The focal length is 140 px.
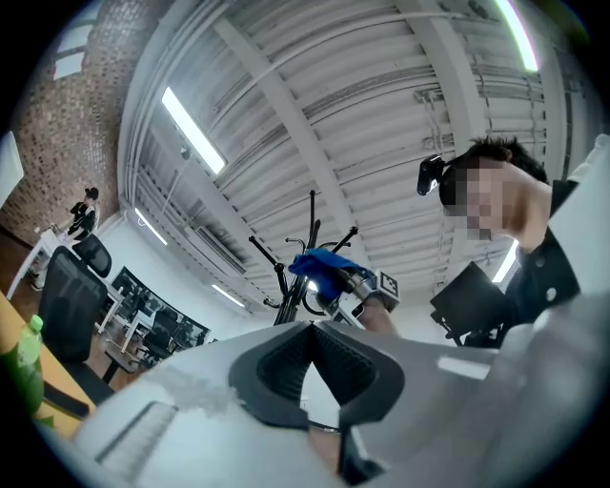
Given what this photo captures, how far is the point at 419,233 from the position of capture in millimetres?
1882

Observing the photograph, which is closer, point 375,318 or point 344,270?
point 375,318

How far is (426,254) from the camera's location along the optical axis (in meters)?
2.116

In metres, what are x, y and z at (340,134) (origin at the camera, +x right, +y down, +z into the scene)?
(0.307, -1.232, 1.286)

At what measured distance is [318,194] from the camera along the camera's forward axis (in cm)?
184.4

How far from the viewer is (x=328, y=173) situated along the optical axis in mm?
1405

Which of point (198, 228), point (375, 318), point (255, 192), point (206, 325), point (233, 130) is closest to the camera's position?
point (375, 318)

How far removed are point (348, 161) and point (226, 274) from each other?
3738 mm

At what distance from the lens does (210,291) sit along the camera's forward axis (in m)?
4.203

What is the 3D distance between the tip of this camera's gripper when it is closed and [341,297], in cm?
18.1

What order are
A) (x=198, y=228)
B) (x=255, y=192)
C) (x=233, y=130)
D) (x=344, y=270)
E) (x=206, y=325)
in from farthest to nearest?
(x=206, y=325) > (x=198, y=228) > (x=255, y=192) > (x=233, y=130) > (x=344, y=270)

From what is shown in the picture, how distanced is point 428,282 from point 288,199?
3.247 meters

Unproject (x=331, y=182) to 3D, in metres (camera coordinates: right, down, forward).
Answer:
(0.206, -0.723, 1.457)

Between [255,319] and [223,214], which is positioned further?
[255,319]

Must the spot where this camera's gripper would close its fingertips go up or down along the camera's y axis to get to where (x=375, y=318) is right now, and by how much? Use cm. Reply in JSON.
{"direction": "down", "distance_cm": 7.6}

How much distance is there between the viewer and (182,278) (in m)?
3.505

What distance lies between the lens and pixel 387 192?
160.1 centimetres

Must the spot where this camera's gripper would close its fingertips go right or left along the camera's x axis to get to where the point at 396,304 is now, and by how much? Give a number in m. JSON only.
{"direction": "right", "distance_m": 0.164}

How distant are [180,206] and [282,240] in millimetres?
2461

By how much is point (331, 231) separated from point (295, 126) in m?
1.486

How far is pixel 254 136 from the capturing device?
142.4 centimetres

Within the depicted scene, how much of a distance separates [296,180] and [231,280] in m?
3.356

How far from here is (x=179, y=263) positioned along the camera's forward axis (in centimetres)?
351.4

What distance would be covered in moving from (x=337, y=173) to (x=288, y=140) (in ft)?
2.312

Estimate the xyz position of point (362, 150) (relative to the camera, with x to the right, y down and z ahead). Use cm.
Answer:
(55.6, -109.7, 135.0)

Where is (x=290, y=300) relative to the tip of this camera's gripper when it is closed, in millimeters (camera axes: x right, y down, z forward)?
(-64, 78, 246)

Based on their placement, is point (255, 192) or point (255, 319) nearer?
point (255, 192)
